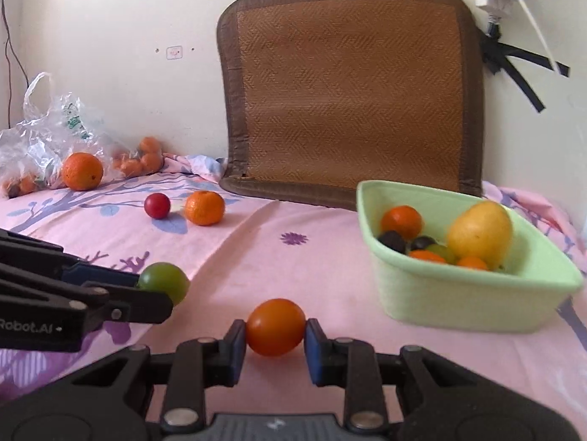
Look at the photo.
> In the camera's image, would moving the green tomato located at [159, 277] straight to the right head it toward the yellow fruit located at [481, 233]?
Options: yes | no
yes
> Which would survive longer if the image were gradually cropped from the left: the green tomato located at [159, 277] or the yellow fruit located at [481, 233]?
Options: the yellow fruit | the green tomato
the yellow fruit
> If the orange located at [204, 206] and the yellow fruit located at [481, 233] were towed in a line straight toward the camera, would the yellow fruit located at [481, 233] be in front?
Options: yes | no
yes
> Where should a robot be, right or left of the orange located at [204, 206], to pull it away from the side edge of the picture it's nearest?
Options: left | right
right
